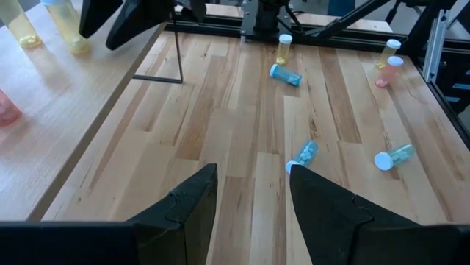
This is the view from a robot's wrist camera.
Prompt: In this picture, how far from the camera is the white cap near (x=384, y=161)? Answer in cm.
Response: 35.8 centimetres

Prompt: How much more must the gripper move forward for its fingers to be level with the yellow bottle near (x=13, y=18)? Answer in cm.
Response: 19.6 centimetres

Prompt: Does the robot need to move its hand up or down, as its camera sees things, to point at the yellow bottle near (x=13, y=18)?
Response: up

